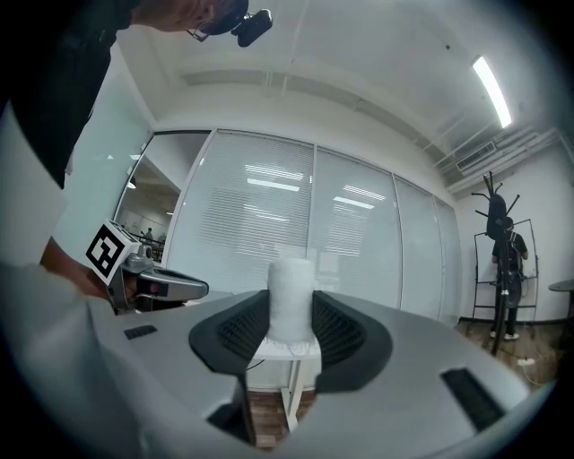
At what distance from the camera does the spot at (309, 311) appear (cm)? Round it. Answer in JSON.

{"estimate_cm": 10}

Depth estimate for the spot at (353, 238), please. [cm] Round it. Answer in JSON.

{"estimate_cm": 112}

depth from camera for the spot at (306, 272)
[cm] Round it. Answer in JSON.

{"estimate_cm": 11}

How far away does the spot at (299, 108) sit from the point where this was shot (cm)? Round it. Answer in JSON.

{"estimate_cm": 145}

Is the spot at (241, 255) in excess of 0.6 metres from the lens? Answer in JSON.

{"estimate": true}

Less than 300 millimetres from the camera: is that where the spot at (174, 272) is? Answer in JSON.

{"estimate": true}

